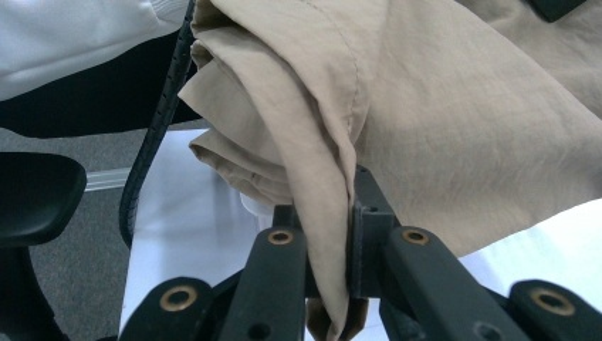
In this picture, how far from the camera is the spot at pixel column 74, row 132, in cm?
108.3 cm

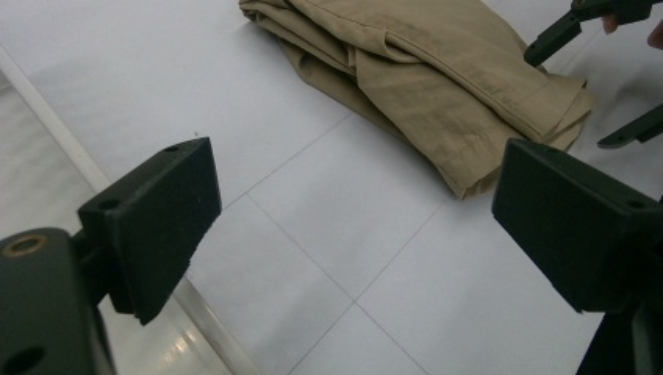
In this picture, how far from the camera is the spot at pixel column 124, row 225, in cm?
6.4 cm

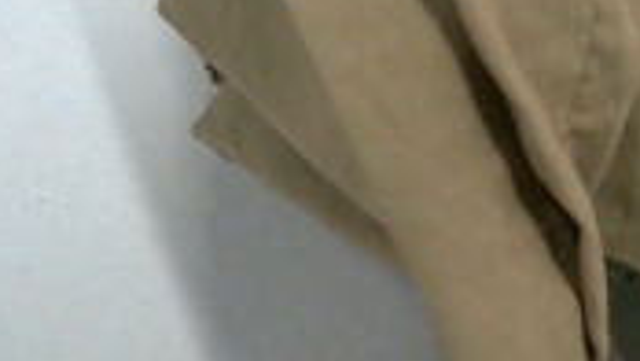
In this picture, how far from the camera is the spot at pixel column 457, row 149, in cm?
7.7 cm

